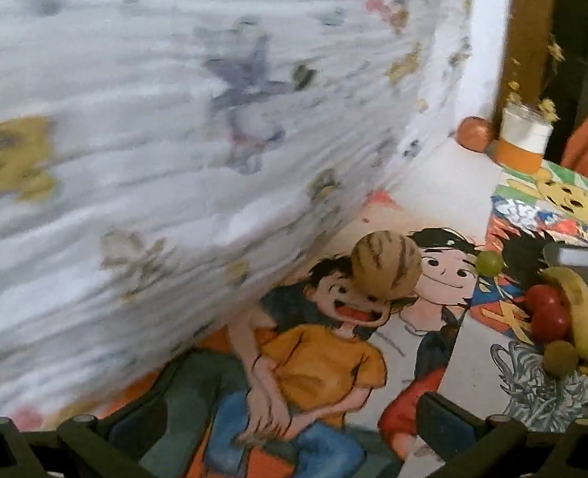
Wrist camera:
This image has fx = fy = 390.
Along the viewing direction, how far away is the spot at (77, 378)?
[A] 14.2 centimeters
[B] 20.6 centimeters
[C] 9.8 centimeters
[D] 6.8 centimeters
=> [A]
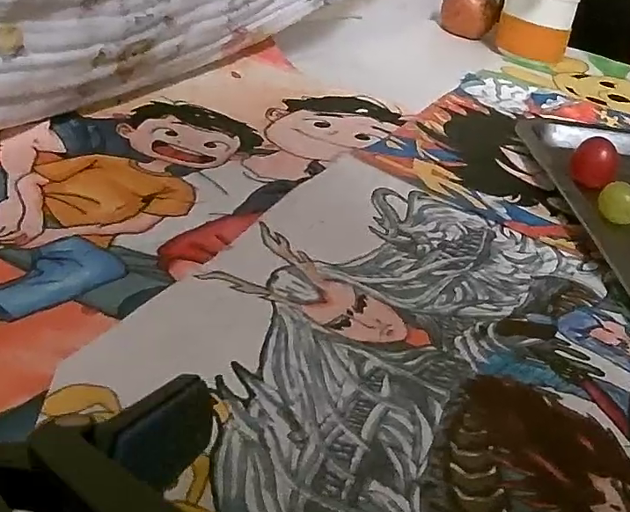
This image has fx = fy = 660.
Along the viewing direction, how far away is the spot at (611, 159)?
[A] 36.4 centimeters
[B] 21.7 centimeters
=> [A]
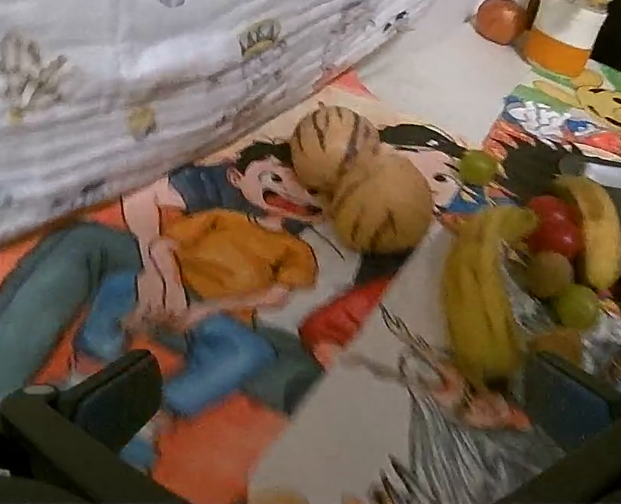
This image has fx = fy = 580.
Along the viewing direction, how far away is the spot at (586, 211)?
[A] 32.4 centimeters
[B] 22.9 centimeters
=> [A]
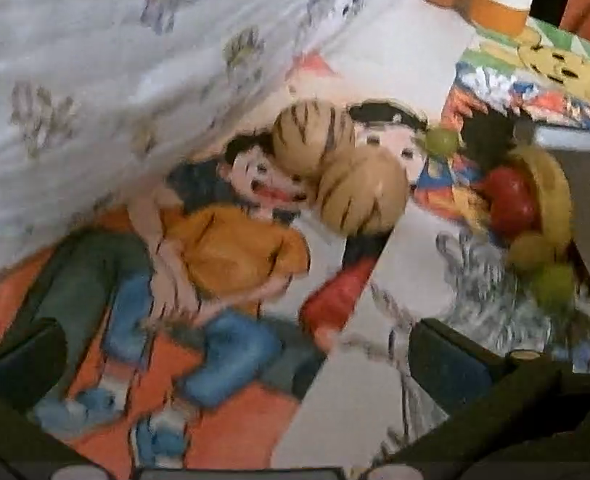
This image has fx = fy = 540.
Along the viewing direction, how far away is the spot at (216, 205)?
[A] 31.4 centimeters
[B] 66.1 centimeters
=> [A]
